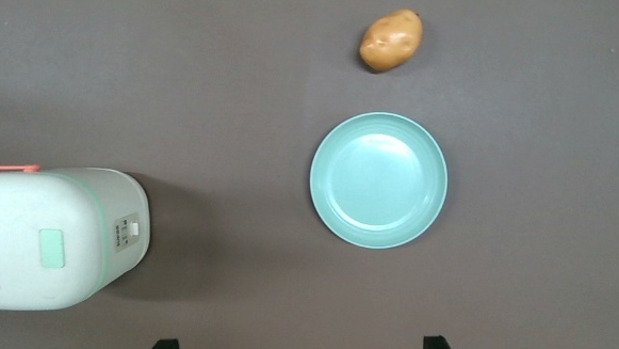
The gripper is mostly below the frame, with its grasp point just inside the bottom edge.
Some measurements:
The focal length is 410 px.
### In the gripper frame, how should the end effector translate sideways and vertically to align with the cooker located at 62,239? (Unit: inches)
left by 11.5, down by 1.5

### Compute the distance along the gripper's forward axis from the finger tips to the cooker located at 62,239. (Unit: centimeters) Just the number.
29.6

